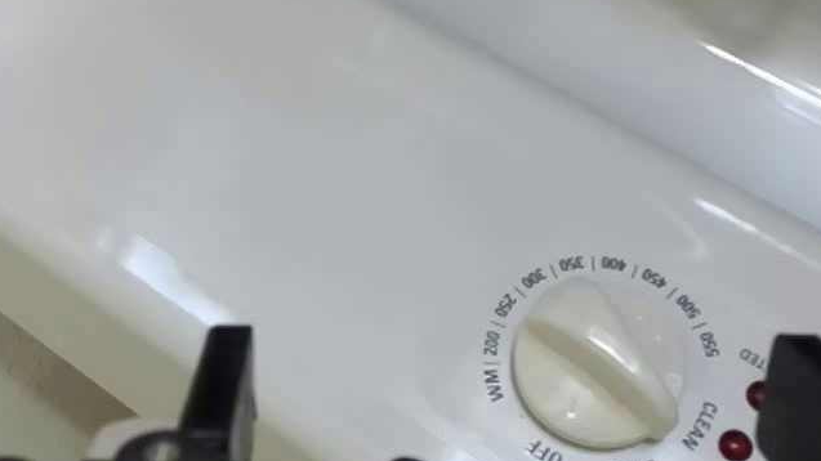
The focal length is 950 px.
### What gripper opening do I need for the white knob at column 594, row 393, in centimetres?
3.7

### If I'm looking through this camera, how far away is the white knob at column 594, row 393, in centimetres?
27.2

